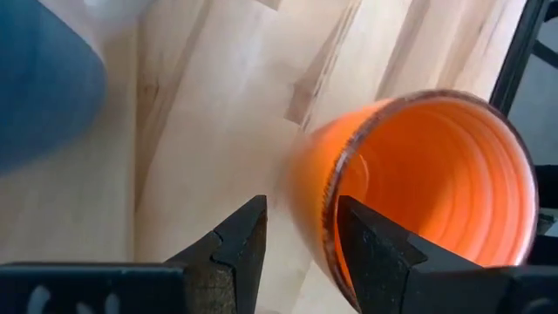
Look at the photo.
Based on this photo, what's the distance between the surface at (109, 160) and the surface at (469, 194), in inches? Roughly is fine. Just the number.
6
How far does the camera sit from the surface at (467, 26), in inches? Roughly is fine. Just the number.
9
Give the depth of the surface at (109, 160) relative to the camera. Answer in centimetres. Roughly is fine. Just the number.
13
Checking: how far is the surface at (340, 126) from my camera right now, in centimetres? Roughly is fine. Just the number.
11
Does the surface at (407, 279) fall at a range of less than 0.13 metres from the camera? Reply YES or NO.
YES.
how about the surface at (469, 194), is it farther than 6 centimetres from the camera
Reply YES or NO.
YES.
